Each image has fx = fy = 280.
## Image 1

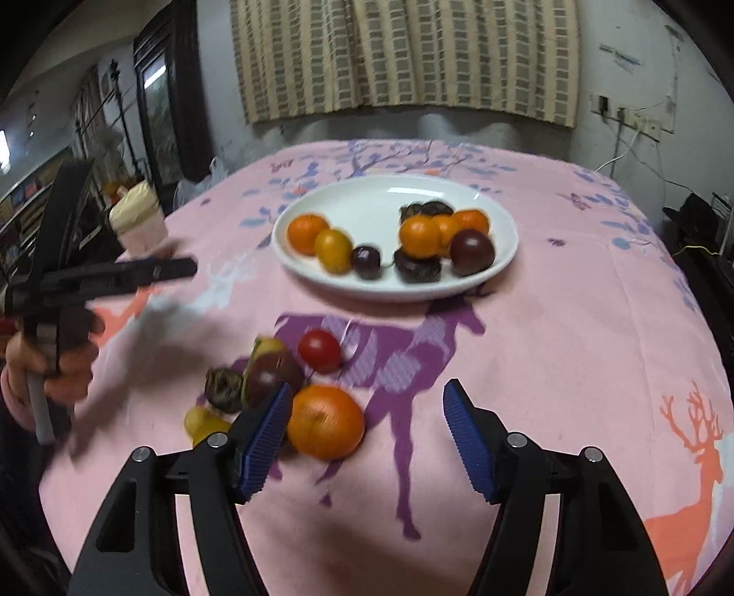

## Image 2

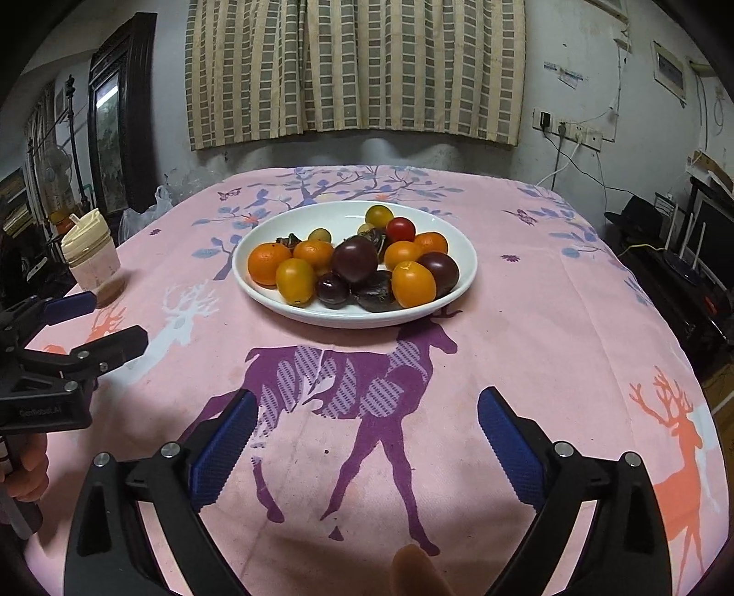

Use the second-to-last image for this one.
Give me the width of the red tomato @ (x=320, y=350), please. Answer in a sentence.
The red tomato @ (x=320, y=350) is approximately 3.3 cm in width.
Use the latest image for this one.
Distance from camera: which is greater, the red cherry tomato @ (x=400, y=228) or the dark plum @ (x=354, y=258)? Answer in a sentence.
Looking at the red cherry tomato @ (x=400, y=228) and the dark plum @ (x=354, y=258), the one further back is the red cherry tomato.
